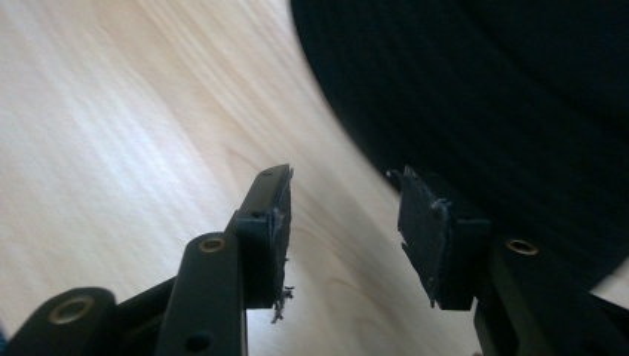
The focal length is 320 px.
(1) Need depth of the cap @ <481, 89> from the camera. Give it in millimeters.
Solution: approximately 153 mm
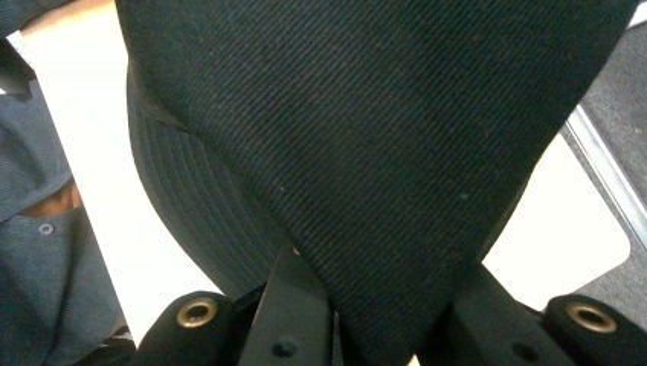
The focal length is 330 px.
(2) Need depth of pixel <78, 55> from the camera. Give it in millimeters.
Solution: approximately 439 mm
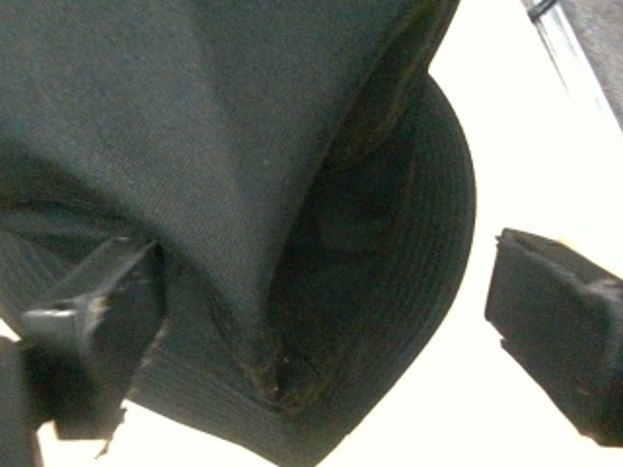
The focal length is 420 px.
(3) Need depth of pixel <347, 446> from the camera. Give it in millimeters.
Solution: approximately 342 mm
